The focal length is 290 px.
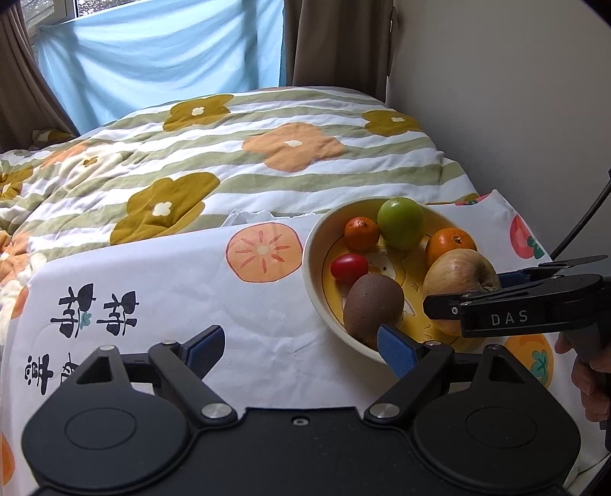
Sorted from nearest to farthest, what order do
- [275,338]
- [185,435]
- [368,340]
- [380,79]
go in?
[185,435] < [368,340] < [275,338] < [380,79]

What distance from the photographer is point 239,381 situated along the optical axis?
21.8cm

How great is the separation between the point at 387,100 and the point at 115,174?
1.280m

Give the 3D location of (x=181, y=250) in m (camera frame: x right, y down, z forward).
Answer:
(-0.134, -0.015, 0.302)

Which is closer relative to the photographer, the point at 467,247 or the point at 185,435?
the point at 185,435

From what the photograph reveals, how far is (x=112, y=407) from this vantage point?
5.4cm

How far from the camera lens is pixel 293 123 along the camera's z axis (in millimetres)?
860

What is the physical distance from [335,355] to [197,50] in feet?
4.896

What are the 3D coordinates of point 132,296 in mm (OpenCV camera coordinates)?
(-178, 34, 263)

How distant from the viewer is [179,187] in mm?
652

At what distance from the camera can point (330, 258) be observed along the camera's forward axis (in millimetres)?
287

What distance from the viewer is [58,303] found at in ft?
0.815

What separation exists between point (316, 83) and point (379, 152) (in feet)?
2.411

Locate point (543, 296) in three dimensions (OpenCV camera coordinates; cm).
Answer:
(11.9, 1.6, 10.0)

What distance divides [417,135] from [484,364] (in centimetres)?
90.6

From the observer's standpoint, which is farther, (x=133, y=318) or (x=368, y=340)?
(x=133, y=318)

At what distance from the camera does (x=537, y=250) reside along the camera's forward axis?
27.1 centimetres

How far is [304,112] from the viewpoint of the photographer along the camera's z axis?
0.908m

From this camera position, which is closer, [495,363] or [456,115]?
[495,363]

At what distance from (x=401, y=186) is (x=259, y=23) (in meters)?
1.152

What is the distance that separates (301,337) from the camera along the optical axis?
0.245 m

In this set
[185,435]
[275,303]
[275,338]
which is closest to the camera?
[185,435]

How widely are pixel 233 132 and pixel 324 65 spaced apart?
70.8 centimetres
